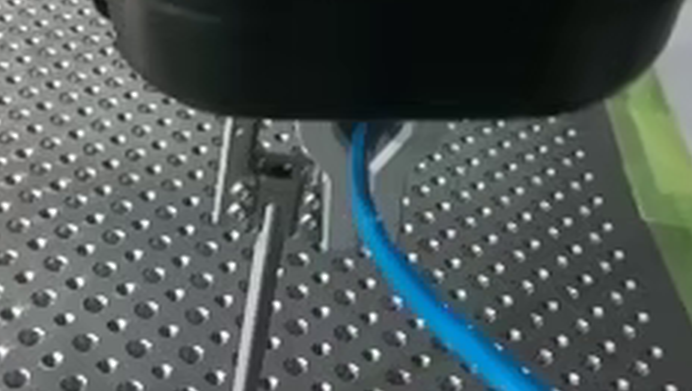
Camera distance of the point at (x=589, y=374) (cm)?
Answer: That's 37.1 centimetres.
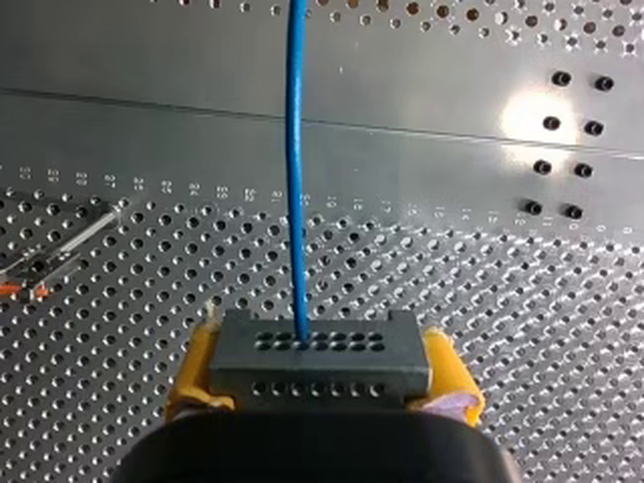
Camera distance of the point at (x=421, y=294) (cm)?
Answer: That's 46.7 centimetres.
